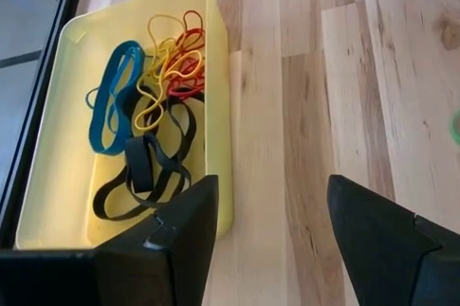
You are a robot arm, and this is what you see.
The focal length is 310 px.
- What's the sideways correction so the jaws line up with the shallow translucent yellow plastic bin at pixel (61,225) (inches)? Just the number. Use signs: + is right.
= -7.9
- What's the distance to the shallow translucent yellow plastic bin from the camera position (inches)? Just the number.
= 11.9
